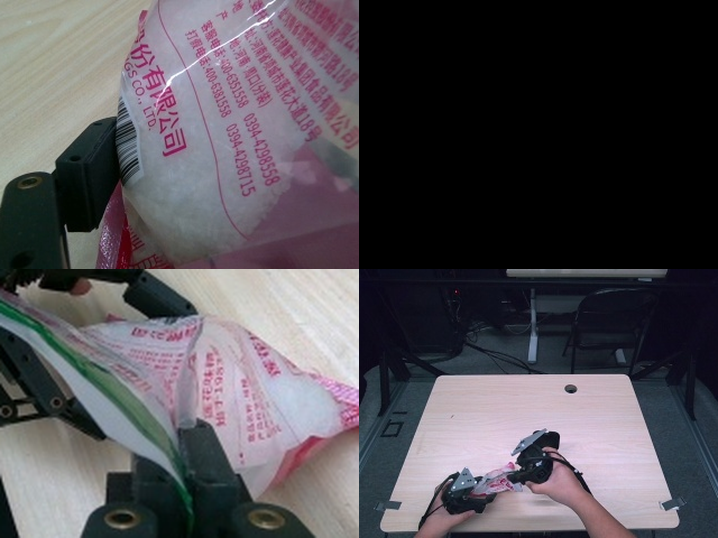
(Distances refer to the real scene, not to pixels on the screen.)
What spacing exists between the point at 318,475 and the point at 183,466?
14.2 cm

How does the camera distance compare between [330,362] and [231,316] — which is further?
[231,316]

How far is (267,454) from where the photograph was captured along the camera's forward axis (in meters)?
0.167

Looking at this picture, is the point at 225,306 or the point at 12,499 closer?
the point at 12,499

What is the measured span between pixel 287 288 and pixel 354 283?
34 mm

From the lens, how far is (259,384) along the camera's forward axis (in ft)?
0.567

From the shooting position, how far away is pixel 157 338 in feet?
0.588

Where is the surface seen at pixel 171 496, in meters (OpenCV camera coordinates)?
(-0.002, 0.017, 0.080)

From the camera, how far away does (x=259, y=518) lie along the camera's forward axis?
2.90 inches

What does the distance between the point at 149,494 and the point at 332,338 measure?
19.0 centimetres

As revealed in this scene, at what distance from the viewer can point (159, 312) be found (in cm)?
22.8

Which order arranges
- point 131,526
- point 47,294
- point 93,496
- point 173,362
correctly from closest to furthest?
point 131,526
point 173,362
point 93,496
point 47,294

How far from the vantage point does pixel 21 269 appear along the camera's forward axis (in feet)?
0.621

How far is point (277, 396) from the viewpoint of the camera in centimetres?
17.3

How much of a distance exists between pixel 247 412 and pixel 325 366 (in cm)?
8.8

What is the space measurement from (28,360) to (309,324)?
0.152m

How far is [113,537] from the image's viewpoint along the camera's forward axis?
0.215 ft

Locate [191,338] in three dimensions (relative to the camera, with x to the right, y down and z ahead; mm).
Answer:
(4, -26, 177)

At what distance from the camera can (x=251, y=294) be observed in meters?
0.261

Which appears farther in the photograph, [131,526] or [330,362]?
[330,362]

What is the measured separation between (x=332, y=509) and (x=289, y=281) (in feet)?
0.424

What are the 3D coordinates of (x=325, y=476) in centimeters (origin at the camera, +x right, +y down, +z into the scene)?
(6.8, 3.5, 21.3)

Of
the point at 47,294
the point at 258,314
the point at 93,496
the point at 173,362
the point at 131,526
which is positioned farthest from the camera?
the point at 47,294
